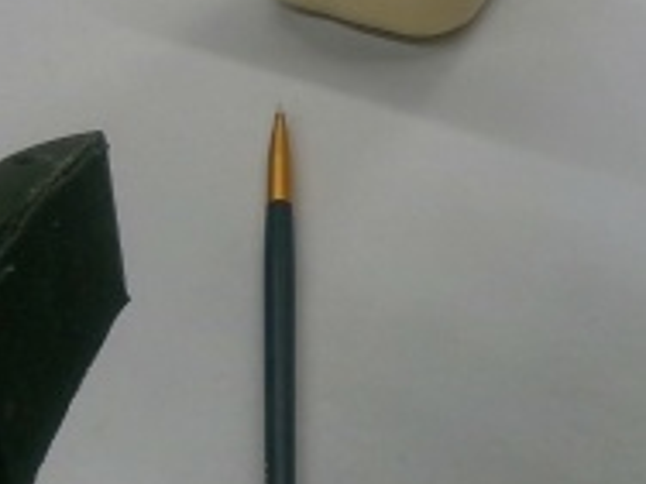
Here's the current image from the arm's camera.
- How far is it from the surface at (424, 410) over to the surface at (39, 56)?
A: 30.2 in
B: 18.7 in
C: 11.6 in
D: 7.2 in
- D
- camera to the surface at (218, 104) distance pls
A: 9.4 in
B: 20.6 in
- A
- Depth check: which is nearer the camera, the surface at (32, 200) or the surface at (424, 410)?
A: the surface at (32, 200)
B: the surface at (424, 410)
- A
